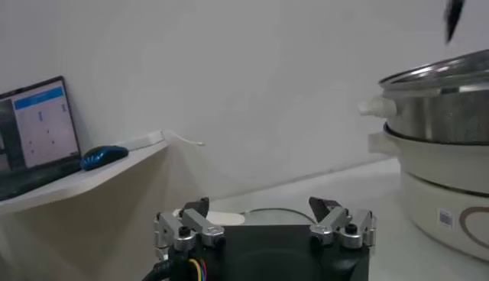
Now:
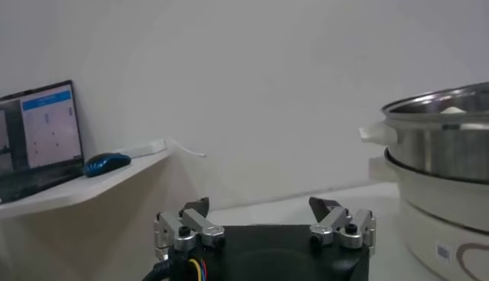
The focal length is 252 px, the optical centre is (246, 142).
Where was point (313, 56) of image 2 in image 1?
[307, 36]
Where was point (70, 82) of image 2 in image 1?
[61, 78]
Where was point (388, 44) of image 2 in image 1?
[382, 19]
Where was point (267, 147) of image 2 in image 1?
[265, 132]
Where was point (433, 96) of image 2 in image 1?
[431, 68]
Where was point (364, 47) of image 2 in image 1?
[357, 24]
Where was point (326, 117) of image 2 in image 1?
[323, 98]
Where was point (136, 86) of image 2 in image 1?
[128, 78]
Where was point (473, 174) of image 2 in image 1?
[474, 137]
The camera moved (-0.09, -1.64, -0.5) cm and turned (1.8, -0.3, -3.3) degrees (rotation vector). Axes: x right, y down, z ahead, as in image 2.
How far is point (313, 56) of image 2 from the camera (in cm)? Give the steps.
Match in image 1: (307, 36)
Lens distortion: small
With the camera's turn undone = (307, 36) rotated by (-1.8, 0.3, 3.3) degrees = (313, 49)
Disparity in y = 49 - 56 = -7 px, too small to triangulate
Depth ≈ 62.7 cm
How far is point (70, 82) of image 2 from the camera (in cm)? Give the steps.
Match in image 1: (61, 78)
Lens distortion: small
With the camera's turn undone = (61, 78) rotated by (-1.8, 0.3, 3.3) degrees = (68, 76)
Disparity in y = 76 - 82 = -6 px, too small to triangulate
Depth ≈ 71.2 cm
